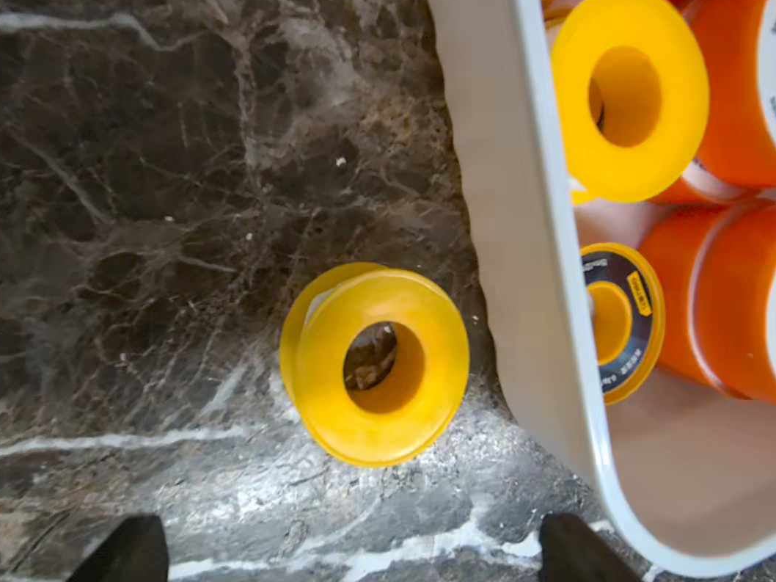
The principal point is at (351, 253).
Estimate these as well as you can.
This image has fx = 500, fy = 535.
**Give the vector from the gripper fingertips to the plain yellow spool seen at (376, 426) in mm, in the camera frame with x forward, y left, z up.**
(55, -8, 3)

